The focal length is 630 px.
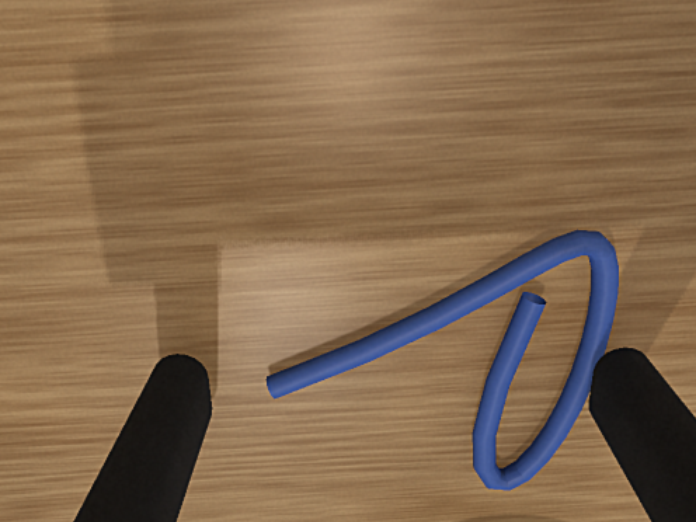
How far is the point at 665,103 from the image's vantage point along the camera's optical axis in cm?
13.3

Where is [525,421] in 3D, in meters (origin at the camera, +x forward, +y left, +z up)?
(0.167, -0.047, -0.042)

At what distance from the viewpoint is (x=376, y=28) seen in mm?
126

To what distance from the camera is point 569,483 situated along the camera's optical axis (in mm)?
175

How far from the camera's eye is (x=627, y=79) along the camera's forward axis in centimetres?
13.1

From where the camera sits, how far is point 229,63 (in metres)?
0.13

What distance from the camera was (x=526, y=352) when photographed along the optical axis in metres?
0.16

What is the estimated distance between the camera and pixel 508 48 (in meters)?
0.13

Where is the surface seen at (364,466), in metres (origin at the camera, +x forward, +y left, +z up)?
(0.171, -0.004, -0.056)

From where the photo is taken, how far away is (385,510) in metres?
0.18

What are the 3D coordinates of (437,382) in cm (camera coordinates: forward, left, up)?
(16.1, -2.3, -3.1)

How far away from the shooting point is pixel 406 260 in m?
0.15
